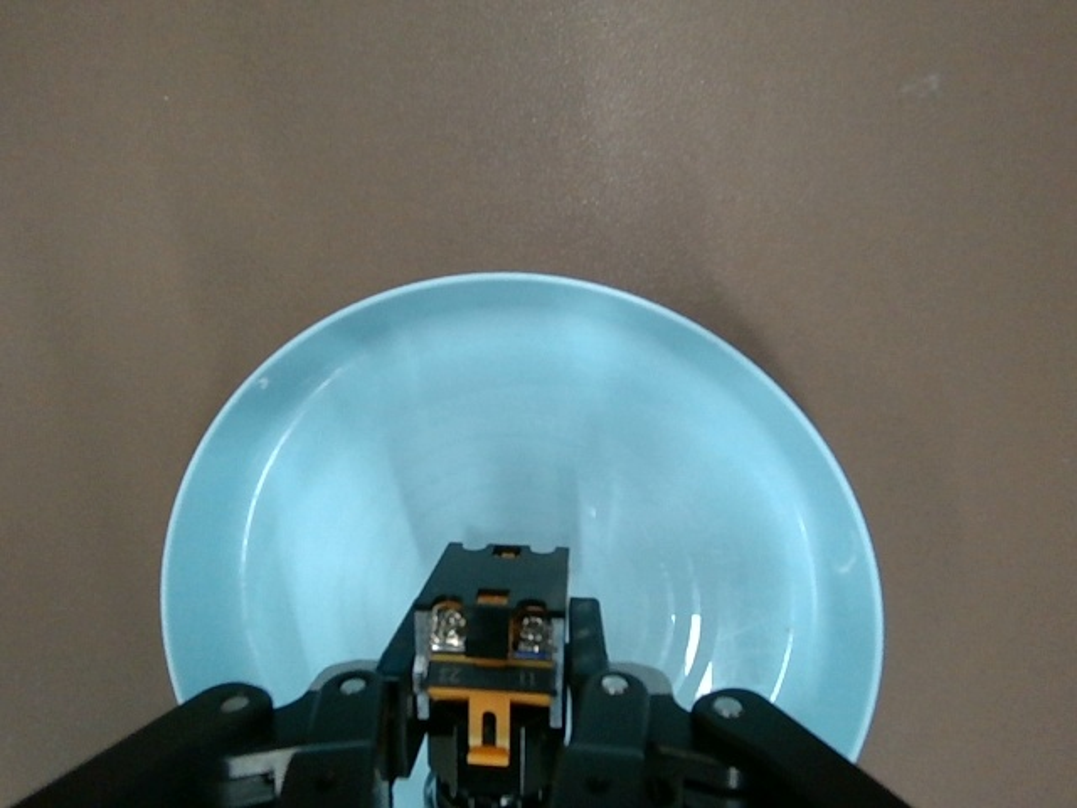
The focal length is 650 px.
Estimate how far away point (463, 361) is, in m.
0.17
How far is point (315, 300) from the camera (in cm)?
18.0
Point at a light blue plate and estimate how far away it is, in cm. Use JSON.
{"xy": [541, 411], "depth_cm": 17.4}
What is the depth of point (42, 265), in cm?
18.4
